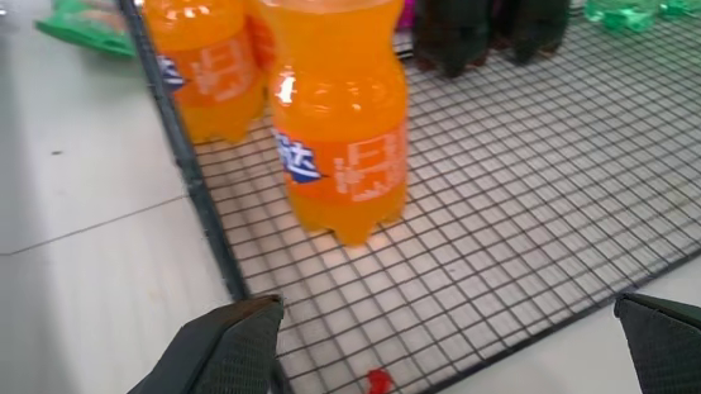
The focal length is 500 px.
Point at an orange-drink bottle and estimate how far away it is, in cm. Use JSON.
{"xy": [338, 86], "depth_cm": 19.5}
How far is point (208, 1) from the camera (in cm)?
25.5
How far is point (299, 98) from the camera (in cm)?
19.8
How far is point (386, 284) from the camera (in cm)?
24.2
